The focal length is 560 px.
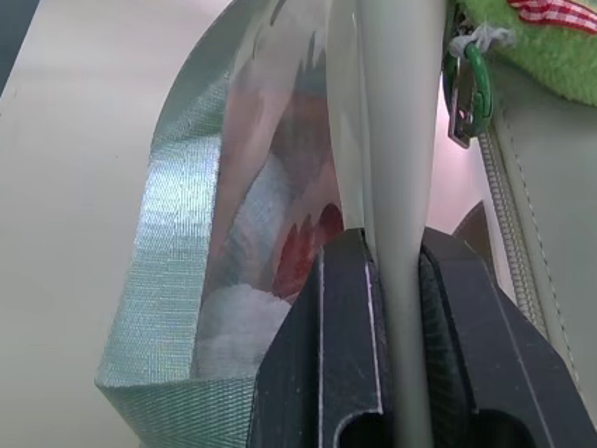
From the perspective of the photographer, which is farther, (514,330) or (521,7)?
(521,7)

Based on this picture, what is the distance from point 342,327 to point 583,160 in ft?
0.24

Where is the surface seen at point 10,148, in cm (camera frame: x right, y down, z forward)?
(-13.1, -3.5, 25.8)

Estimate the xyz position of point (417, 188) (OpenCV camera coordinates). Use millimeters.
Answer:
(18, -5, 85)

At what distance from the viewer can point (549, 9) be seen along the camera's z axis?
0.385 feet

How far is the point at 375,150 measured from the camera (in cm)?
8.7

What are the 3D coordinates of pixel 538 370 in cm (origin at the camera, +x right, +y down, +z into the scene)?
(2.7, 1.6, 6.0)

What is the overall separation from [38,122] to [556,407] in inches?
10.56

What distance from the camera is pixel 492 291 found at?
0.07 metres

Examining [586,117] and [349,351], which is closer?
[349,351]

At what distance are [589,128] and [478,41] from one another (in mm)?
30

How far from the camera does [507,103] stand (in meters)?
0.12

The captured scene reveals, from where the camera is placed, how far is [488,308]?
66 mm

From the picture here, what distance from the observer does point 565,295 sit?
0.10 m

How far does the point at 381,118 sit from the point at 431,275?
0.03 m

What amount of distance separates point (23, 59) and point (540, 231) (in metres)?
0.28

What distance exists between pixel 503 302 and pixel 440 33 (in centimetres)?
5.9

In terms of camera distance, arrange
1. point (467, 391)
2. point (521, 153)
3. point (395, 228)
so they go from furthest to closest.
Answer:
point (521, 153), point (395, 228), point (467, 391)

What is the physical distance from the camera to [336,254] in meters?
0.08

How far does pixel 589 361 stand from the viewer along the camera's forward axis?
0.303 feet

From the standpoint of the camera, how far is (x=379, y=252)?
0.261 feet

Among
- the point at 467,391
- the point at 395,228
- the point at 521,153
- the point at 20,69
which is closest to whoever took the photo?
the point at 467,391

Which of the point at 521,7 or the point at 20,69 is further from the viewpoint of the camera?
the point at 20,69
